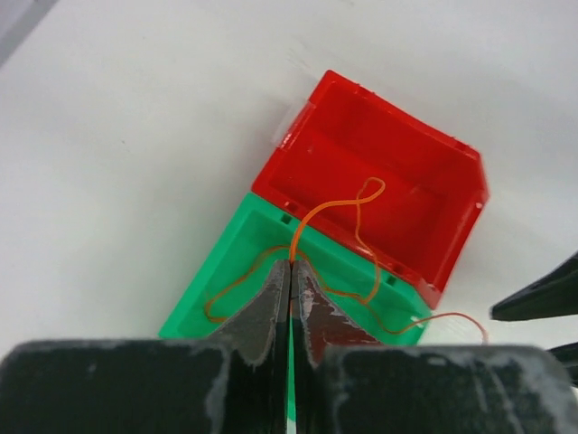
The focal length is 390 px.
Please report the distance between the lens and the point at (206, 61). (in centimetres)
About 39.3 centimetres.
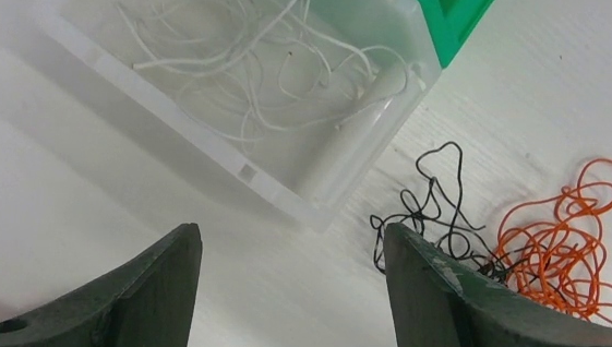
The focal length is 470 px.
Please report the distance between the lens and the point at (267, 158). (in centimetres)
About 29.9 centimetres.
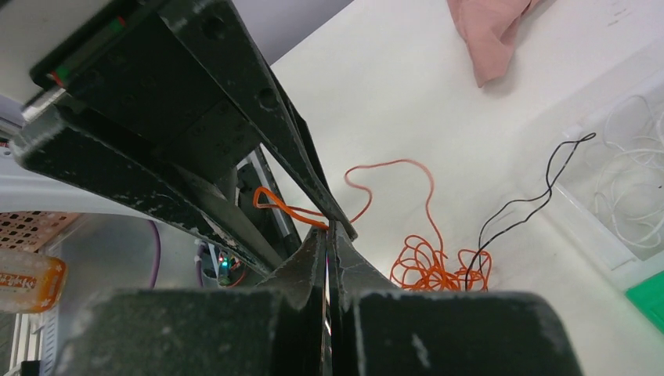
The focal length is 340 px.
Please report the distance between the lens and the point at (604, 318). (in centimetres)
About 28.4 centimetres.
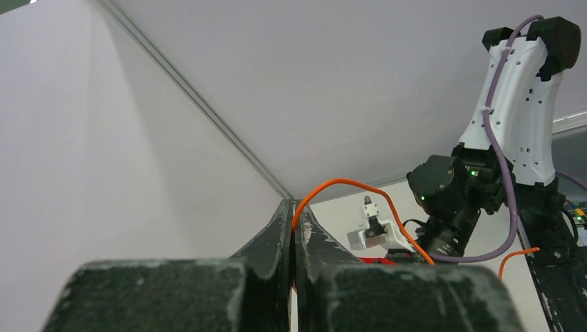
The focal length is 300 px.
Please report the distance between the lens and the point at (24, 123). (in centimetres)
About 60.1 centimetres.
